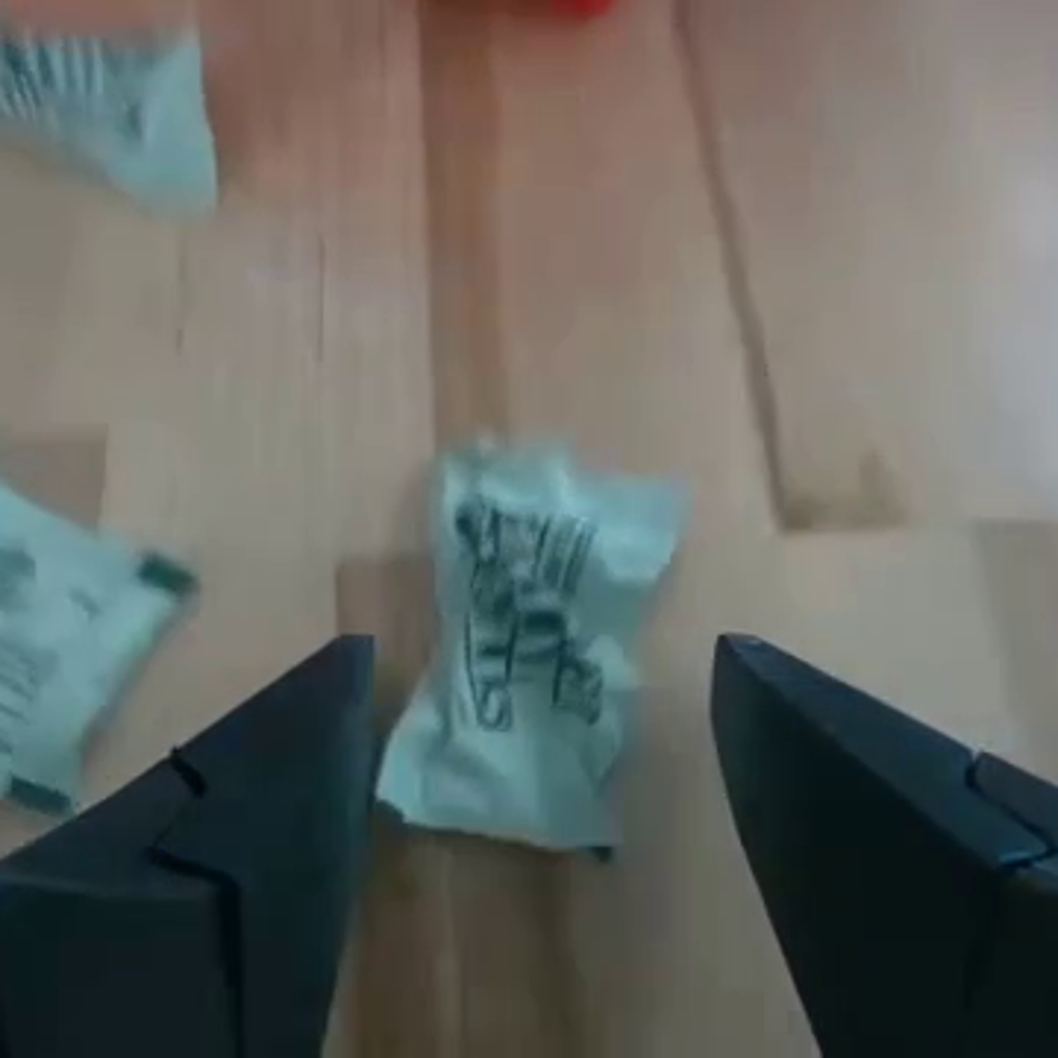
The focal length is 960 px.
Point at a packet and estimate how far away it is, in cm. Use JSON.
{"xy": [556, 539], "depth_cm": 11.6}
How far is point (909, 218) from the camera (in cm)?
14.6
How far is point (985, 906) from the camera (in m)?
0.062
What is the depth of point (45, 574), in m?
0.116
